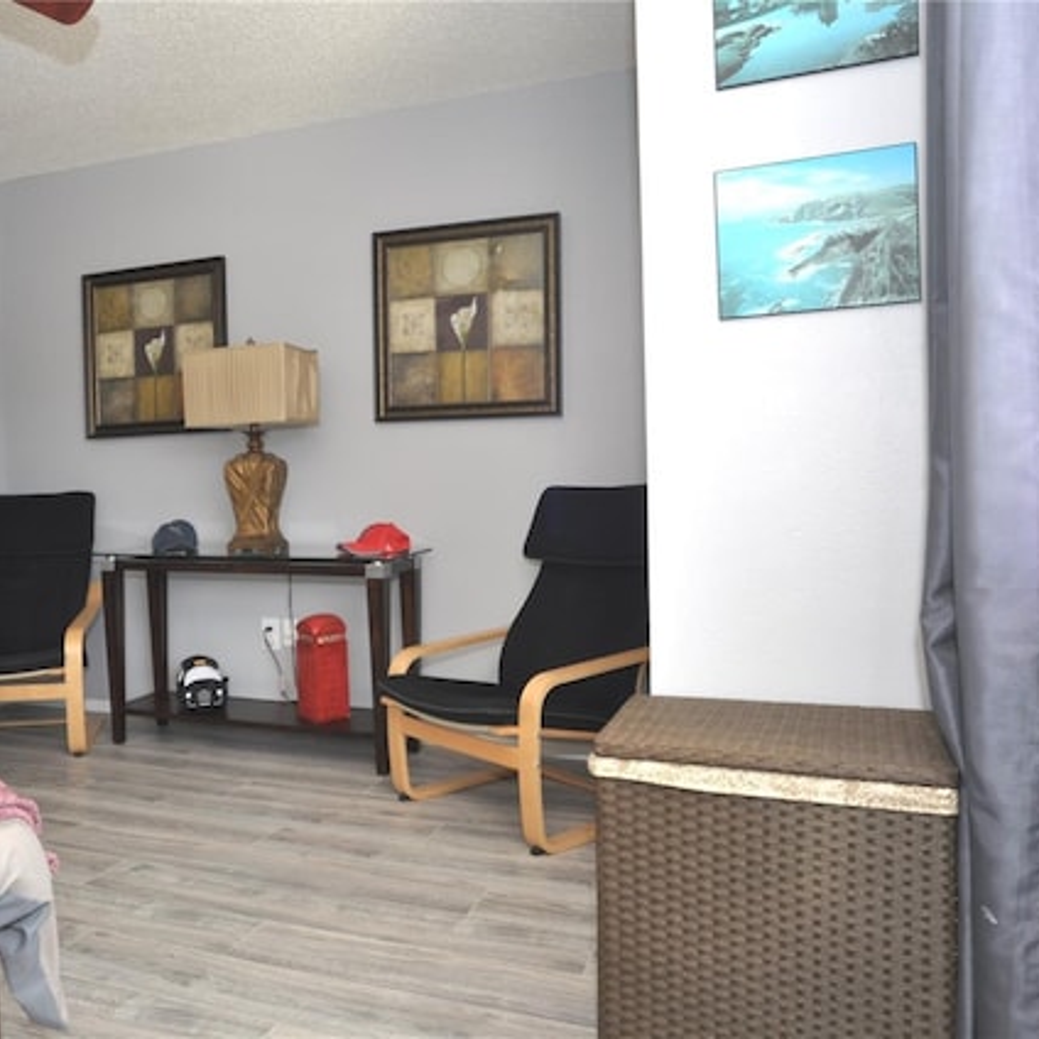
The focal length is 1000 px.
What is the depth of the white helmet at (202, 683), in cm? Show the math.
Endpoints: (202, 655), (202, 711)
Actual span: about 22.5 cm
Span in pixels = 711 - 655 = 56 px
Distance from the camera = focal length * actual span / span in pixels = 1000 * 22.5 / 56 = 401.8 cm
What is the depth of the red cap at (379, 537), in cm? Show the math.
Endpoints: (338, 545), (412, 545)
Actual span: about 27.2 cm
Span in pixels = 412 - 338 = 74 px
Distance from the camera = focal length * actual span / span in pixels = 1000 * 27.2 / 74 = 367.6 cm
